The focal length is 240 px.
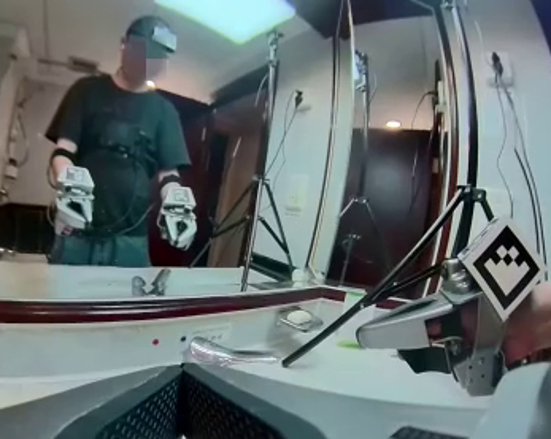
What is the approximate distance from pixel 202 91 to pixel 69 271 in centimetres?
183.3

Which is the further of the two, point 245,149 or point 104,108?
point 245,149

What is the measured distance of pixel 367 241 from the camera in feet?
3.108

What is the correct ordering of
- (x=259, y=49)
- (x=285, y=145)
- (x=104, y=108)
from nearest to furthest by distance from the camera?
1. (x=104, y=108)
2. (x=285, y=145)
3. (x=259, y=49)

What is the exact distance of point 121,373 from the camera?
27.4 centimetres

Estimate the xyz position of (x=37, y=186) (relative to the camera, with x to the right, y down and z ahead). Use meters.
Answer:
(-1.888, -0.344, 1.307)

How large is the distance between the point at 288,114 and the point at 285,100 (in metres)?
0.095

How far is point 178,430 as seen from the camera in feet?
0.261

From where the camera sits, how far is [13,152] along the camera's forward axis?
1.113 m

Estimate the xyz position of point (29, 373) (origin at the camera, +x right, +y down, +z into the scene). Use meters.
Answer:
(-0.319, 0.219, 0.169)

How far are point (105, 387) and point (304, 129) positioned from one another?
4.029 feet

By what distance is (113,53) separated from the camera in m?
1.423

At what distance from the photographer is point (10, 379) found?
5.69 inches

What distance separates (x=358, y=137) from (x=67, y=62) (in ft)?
6.919

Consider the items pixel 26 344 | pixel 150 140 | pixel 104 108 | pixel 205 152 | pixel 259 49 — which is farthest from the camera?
pixel 205 152

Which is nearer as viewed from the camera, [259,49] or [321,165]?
[321,165]

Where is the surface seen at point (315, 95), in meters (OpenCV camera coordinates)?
(0.215, -0.586, 1.155)

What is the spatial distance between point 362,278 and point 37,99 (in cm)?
253.9

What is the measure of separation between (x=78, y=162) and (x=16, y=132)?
1501 millimetres

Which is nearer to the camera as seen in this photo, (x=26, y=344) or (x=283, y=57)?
(x=26, y=344)

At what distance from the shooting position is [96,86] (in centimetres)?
64.0

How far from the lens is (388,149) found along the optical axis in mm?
954

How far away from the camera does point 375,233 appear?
938 mm
